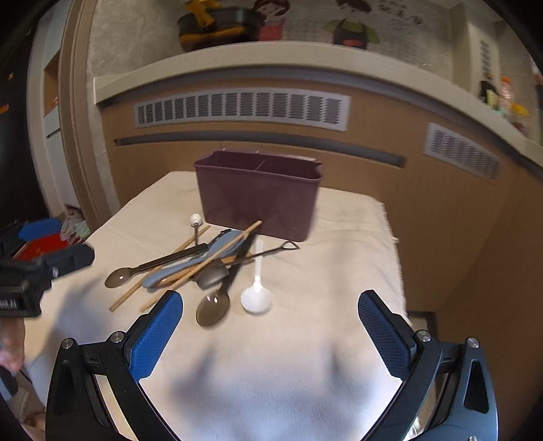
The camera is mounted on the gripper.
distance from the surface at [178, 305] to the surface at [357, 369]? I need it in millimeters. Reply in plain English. The 3D distance between the surface at [178, 305] and the surface at [357, 369] comes to 170 millimeters.
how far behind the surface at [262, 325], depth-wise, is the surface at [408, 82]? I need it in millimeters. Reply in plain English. The surface at [408, 82] sits deeper in the scene than the surface at [262, 325], by 62 millimeters.
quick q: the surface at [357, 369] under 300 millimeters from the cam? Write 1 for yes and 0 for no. 1
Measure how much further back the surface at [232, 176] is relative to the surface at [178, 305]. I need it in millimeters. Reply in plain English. Along the viewing axis, the surface at [232, 176] lies beyond the surface at [178, 305] by 172 millimeters.
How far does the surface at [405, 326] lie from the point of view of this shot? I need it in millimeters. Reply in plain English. Relative to the camera, the surface at [405, 326] sits at a depth of 69 millimeters.
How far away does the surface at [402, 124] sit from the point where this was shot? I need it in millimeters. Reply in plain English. Looking through the camera, the surface at [402, 124] is about 338 millimeters away.
